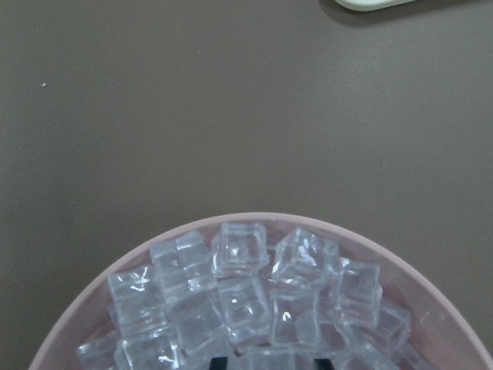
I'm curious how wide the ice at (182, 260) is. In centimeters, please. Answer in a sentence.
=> For the ice at (182, 260), the width is 2.5 cm.
